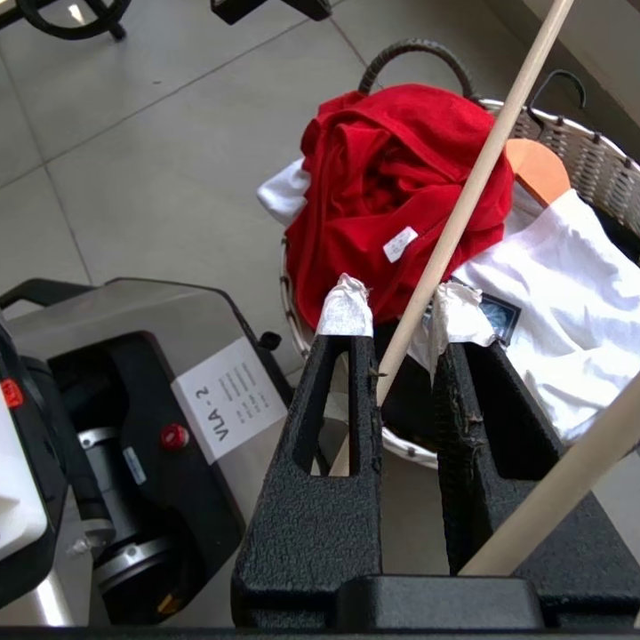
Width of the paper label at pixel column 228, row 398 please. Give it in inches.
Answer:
Around 3.8 in.
